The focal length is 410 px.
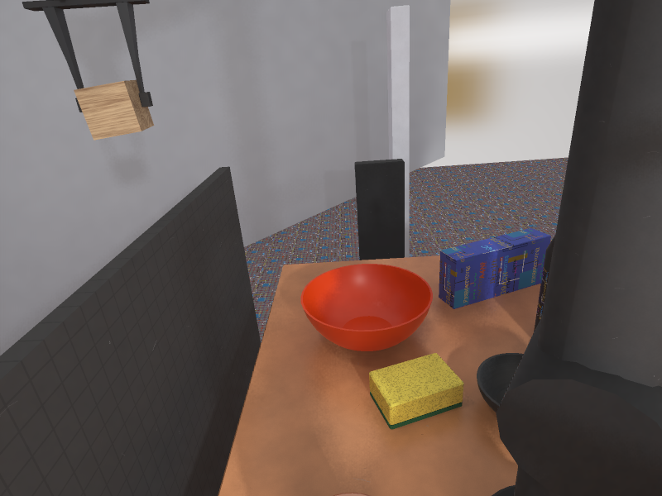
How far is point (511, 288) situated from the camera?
0.707 meters

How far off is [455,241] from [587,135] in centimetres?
275.5

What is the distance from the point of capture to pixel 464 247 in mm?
677

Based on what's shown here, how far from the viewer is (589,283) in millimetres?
199

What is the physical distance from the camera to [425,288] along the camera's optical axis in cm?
61.8

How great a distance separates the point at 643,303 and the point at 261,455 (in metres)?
0.393

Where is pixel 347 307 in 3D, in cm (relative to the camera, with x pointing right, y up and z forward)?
(2.8, -9.8, 68.1)

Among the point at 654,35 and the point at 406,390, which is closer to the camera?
the point at 654,35

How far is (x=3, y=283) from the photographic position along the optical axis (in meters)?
1.952

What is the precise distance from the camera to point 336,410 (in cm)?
49.8

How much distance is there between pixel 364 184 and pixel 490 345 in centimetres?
138.0

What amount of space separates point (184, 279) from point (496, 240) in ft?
1.642

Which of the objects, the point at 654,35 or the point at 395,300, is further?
the point at 395,300

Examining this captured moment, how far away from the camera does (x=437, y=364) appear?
1.658ft

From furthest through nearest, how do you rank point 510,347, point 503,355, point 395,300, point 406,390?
point 395,300
point 510,347
point 503,355
point 406,390

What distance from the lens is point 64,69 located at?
195.8 cm

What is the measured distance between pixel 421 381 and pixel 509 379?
11.9 centimetres

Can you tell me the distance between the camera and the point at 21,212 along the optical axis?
194.9cm

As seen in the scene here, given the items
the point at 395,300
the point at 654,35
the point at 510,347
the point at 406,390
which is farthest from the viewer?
the point at 395,300

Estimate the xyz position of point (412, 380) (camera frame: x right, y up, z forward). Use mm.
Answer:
(96, -156, 483)

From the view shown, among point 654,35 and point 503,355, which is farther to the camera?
point 503,355

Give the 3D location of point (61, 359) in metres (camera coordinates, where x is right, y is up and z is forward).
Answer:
(-0.207, -0.086, 0.317)

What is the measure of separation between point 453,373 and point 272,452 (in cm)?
22.5
